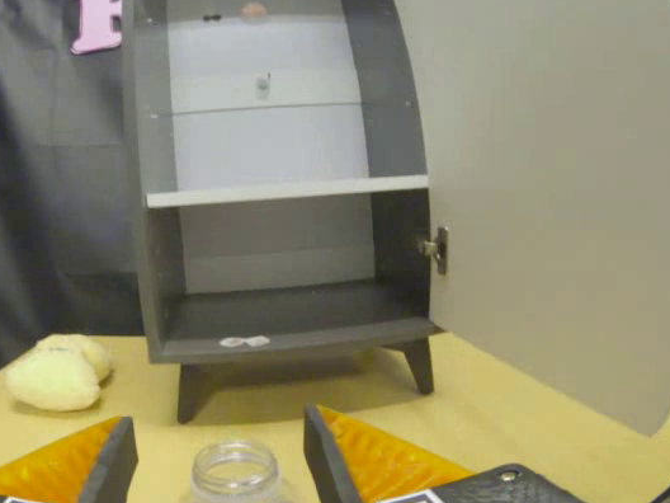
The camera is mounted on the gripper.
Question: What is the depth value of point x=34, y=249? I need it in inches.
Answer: It's about 32.1 in away.

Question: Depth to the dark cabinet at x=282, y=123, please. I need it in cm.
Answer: Maybe 67.8 cm.

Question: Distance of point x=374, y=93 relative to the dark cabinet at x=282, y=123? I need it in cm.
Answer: They're about 17.6 cm apart.

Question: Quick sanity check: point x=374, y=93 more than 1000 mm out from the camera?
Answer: No

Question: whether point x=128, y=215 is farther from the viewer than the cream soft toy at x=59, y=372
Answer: Yes

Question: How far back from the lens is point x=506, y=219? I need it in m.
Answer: Roughly 0.349 m.

